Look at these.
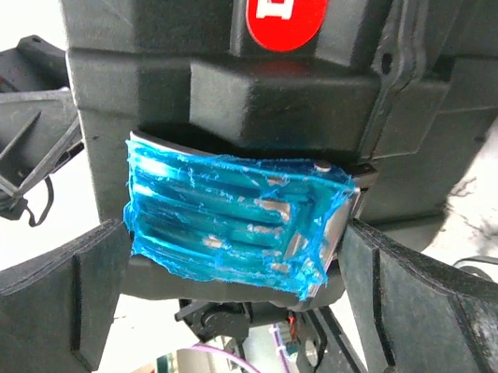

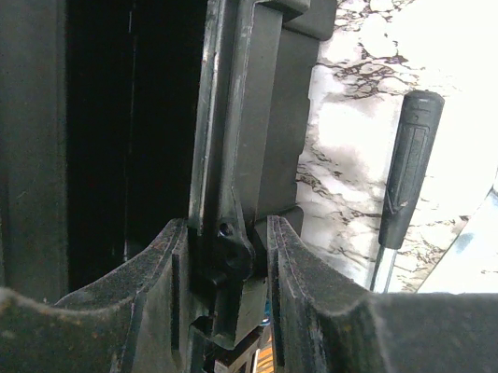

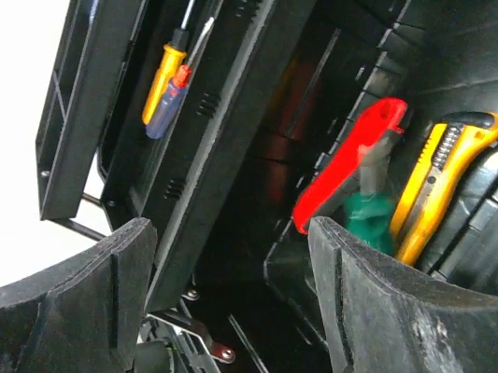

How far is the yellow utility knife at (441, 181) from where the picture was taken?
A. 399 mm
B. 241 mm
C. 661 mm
B. 241 mm
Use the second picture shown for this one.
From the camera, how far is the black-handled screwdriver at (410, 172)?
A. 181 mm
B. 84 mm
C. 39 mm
A. 181 mm
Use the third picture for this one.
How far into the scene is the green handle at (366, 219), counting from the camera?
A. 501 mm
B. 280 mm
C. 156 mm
B. 280 mm
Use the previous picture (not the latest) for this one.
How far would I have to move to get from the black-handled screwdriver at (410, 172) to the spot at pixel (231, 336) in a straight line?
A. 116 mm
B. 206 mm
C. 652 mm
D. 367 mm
A. 116 mm
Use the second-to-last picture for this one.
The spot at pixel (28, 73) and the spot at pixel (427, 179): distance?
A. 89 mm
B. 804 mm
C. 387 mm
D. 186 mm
D. 186 mm
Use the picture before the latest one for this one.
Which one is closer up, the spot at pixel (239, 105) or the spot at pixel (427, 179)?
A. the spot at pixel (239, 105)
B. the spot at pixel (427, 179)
A. the spot at pixel (239, 105)
